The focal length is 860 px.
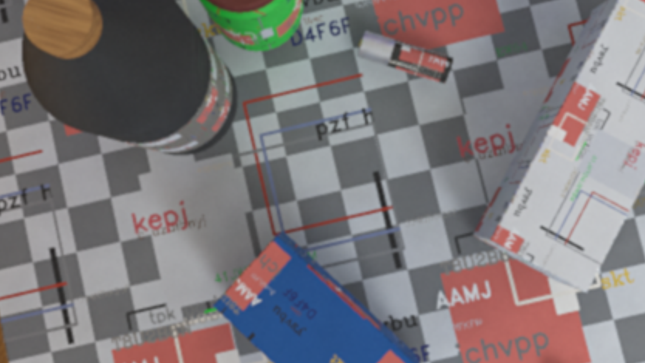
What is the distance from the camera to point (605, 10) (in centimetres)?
61.7

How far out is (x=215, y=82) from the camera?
1.755 feet

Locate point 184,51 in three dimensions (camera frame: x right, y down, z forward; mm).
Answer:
(-70, -66, 430)

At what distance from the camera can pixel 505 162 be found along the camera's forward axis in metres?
0.664

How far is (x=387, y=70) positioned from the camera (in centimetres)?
66.6

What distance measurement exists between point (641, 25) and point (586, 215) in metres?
0.136

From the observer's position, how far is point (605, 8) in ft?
2.034

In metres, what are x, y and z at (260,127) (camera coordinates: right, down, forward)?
(-0.048, -0.042, 0.666)

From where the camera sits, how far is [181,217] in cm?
66.5

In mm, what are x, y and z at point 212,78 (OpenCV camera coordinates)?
(-67, -63, 520)

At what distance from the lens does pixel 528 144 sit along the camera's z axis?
2.086 ft

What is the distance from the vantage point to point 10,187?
2.186 ft

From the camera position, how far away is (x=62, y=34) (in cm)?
35.5
